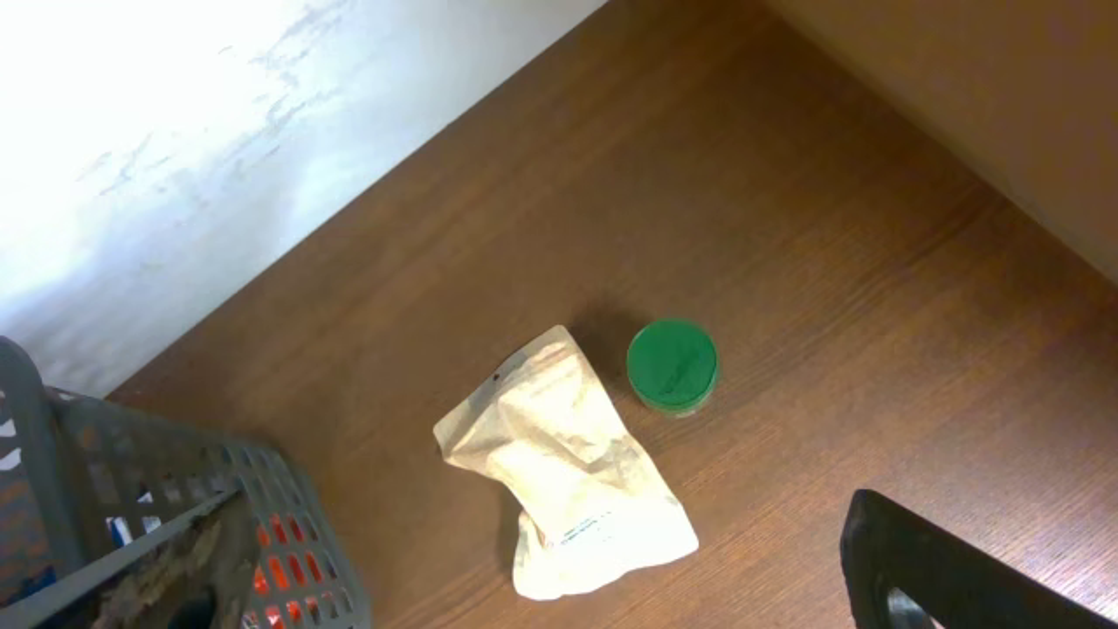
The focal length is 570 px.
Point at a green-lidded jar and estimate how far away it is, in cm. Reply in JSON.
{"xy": [673, 355], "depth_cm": 41.5}
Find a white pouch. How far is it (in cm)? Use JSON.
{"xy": [533, 430], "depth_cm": 47.1}
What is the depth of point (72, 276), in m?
0.498
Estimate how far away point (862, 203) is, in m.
0.499
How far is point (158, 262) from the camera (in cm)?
53.9
